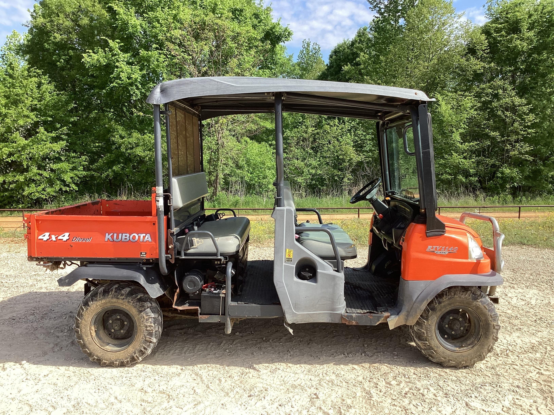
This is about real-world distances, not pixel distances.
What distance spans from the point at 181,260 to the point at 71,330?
1818 mm

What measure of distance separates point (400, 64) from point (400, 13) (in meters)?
3.79

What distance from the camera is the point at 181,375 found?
11.4 feet

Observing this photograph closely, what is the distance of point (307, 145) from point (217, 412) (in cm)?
1644

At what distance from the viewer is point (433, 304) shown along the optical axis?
3.57 m

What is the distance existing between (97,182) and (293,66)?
16447mm

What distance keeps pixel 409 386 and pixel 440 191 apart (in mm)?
15464

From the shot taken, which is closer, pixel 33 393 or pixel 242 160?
pixel 33 393

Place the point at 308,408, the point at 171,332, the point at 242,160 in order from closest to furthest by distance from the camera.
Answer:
the point at 308,408
the point at 171,332
the point at 242,160

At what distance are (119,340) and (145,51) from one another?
15.8 m

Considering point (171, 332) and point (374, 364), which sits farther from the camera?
point (171, 332)

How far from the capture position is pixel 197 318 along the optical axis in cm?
475

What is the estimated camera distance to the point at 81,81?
62.1ft

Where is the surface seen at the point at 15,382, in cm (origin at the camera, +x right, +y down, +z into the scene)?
(-230, 154, 335)

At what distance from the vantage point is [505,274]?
262 inches

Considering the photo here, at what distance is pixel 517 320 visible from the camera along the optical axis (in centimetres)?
464

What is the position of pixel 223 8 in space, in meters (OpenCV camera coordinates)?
(-2.45, -9.06, 17.28)

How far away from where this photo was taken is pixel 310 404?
9.93 ft

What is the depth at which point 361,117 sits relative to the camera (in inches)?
181

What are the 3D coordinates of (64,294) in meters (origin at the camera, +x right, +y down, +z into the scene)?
(-3.22, 1.33, 5.77)

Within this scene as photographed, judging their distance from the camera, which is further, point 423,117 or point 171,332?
point 171,332

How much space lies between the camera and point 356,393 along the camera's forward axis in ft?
10.4

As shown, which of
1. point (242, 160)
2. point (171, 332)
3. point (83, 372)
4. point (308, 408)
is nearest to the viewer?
point (308, 408)
